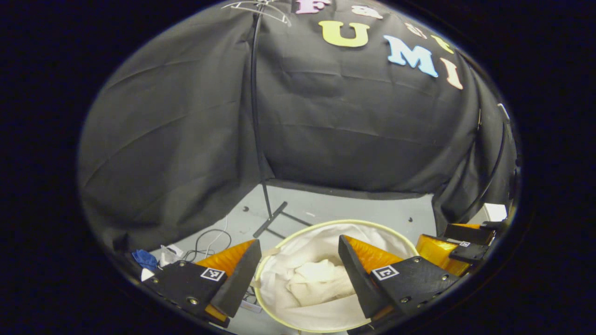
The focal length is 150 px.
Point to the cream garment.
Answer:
[313,280]

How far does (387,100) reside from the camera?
0.577 metres

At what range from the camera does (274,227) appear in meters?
0.838

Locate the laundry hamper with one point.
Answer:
(298,235)

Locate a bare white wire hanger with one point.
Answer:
(255, 8)

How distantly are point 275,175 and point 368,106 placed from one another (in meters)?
0.790

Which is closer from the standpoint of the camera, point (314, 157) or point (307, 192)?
point (314, 157)

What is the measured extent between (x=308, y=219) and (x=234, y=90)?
987 mm

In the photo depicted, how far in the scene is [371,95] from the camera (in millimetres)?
598

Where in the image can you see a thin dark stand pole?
[255, 116]

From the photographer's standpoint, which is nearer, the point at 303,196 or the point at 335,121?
the point at 335,121

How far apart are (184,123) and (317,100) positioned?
69.9cm

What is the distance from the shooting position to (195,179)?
692 mm

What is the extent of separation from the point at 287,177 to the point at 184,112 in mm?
818

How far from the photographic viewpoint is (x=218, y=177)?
81.5cm

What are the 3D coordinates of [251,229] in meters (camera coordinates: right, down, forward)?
(-0.294, 0.422, 0.841)

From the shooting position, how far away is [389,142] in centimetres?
68.8

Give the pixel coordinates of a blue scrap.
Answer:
(144, 258)

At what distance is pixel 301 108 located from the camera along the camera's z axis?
2.443 feet

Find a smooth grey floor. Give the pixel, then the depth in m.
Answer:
[354,207], 0.897 m

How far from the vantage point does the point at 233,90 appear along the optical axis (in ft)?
2.249

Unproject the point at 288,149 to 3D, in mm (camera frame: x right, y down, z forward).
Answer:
(-57, -143, 890)
